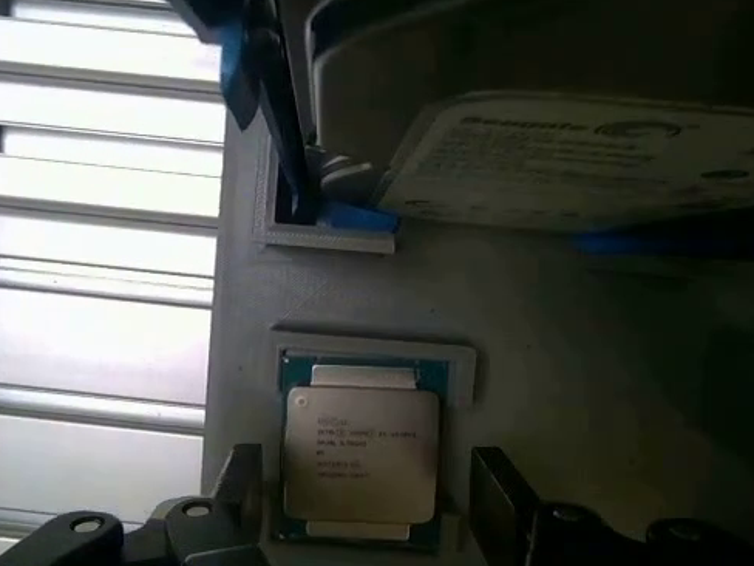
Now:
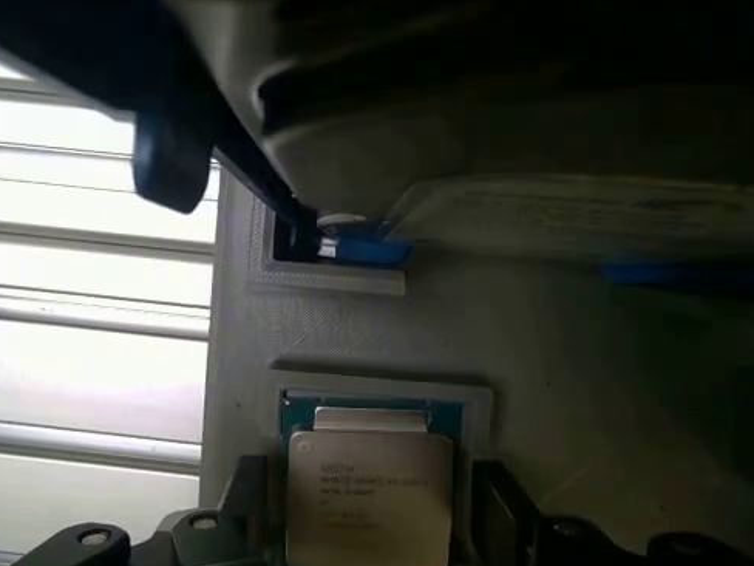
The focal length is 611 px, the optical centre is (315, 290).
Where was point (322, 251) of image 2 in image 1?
[319, 221]
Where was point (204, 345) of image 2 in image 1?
[208, 312]
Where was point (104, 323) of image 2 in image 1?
[113, 293]
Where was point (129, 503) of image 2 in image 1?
[138, 464]
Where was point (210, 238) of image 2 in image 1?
[213, 212]
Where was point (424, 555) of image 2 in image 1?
[412, 503]
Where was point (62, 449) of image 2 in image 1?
[73, 412]
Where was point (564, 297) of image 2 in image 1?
[542, 264]
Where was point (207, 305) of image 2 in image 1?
[211, 274]
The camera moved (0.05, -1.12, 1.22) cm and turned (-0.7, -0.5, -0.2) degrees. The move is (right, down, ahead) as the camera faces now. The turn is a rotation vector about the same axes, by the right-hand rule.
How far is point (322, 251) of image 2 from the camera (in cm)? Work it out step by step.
In image 1: (319, 221)
Lens distortion: small
Corrected for the turn = (319, 221) rotated by (0.7, 0.5, 0.2) degrees = (325, 213)
Disparity in y = 213 − 251 = -38 px
Pixels from centre = 213 − 290 = -77 px
Depth = (focal length × move down − pixels from centre × move ahead) ÷ disparity = (611 × (-1.12) − (-77) × 1.22) ÷ (-38) = (-684.32 − (-93.94)) ÷ (-38) = -590.38 ÷ (-38) = 15.5 cm
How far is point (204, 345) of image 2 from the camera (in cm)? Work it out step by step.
In image 1: (208, 312)
Lens distortion: small
Corrected for the turn = (208, 312) rotated by (0.7, 0.5, 0.2) degrees = (213, 304)
Disparity in y = 304 − 345 = -41 px
Pixels from centre = 304 − 290 = 14 px
Depth = (focal length × move down − pixels from centre × move ahead) ÷ disparity = (611 × (-1.12) − 14 × 1.22) ÷ (-41) = (-684.32 − 17.08) ÷ (-41) = -701.4 ÷ (-41) = 17.1 cm
